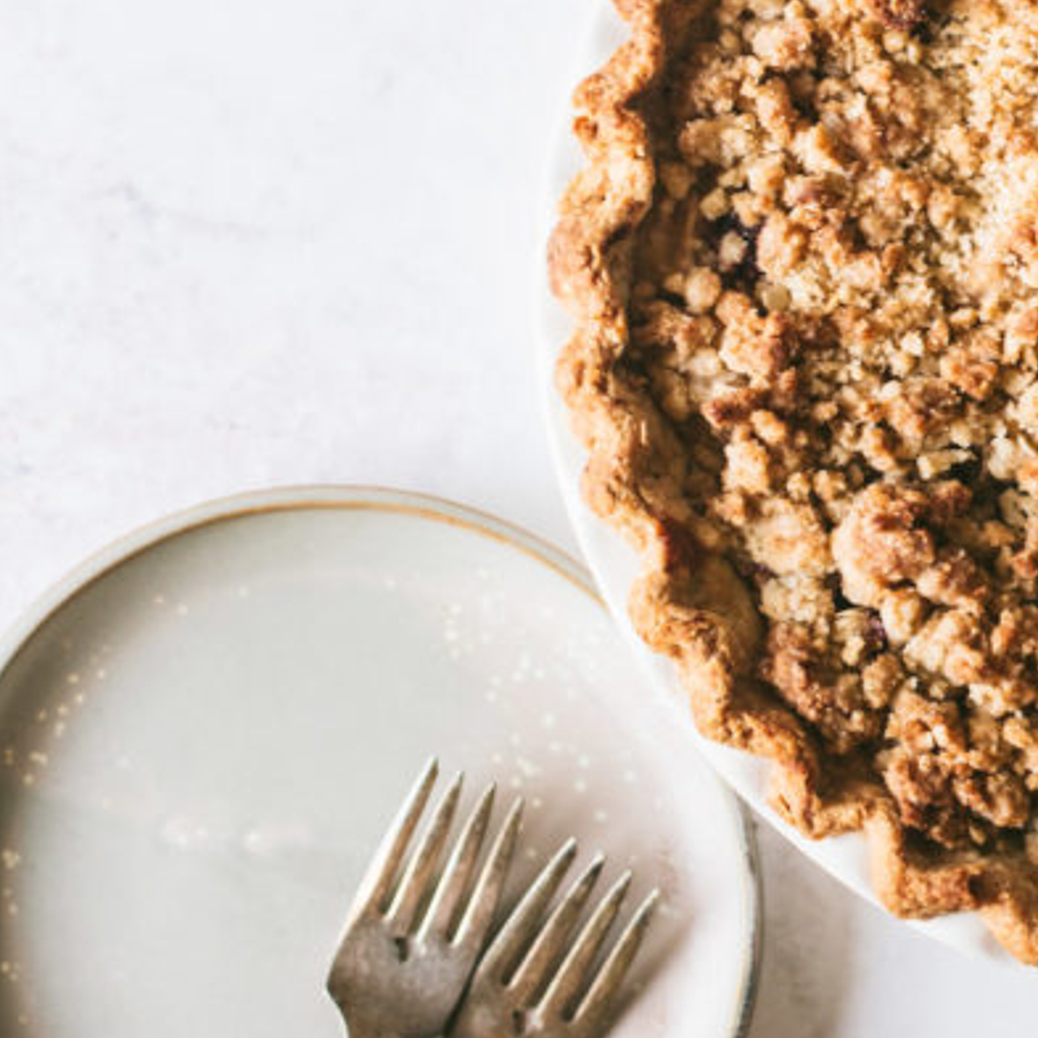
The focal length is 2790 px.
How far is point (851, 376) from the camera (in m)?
0.526
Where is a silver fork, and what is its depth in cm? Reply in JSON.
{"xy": [381, 1015], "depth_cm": 58.5}
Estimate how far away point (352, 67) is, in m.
0.605
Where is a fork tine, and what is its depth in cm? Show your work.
Pixel: (489, 880)
Endpoints: (463, 946), (519, 798)
Size in the image = √((519 − 463)² + (946 − 798)²) = 158 px
Real size ≈ 3.3 cm
Distance = focal length × real size ÷ size in the image = 2790 × 3.3 ÷ 158 = 58.3 cm
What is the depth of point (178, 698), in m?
0.591
